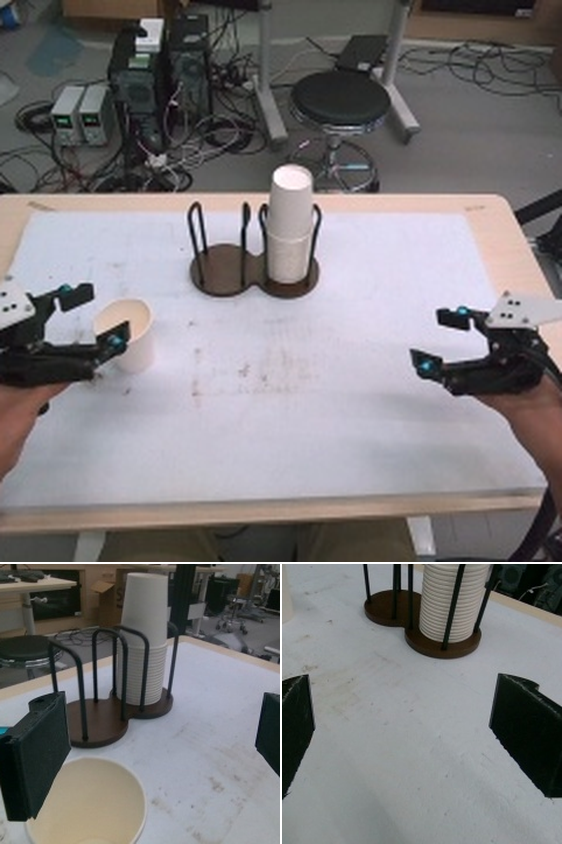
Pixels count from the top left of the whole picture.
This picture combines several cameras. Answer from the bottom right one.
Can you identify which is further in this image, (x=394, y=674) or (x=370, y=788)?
(x=394, y=674)

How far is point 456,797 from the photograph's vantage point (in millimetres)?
220

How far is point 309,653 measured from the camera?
13.04 inches

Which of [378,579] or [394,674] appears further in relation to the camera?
[378,579]

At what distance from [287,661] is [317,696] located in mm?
85

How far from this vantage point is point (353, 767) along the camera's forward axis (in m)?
0.227

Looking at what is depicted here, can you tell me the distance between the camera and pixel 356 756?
0.234 meters

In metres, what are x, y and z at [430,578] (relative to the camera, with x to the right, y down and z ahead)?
(0.009, -0.147, 0.300)

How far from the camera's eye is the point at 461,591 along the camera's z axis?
0.298 meters

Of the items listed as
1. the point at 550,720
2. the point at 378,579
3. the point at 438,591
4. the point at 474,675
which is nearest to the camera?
the point at 550,720

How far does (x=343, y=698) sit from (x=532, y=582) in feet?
5.536

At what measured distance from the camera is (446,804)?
0.215m

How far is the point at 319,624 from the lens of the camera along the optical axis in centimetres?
38.1

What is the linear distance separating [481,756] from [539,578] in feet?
5.616

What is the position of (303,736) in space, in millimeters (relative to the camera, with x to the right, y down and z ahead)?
(-48, 13, 96)

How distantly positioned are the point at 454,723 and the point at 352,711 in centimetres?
10.9

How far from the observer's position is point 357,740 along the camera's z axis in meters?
0.247
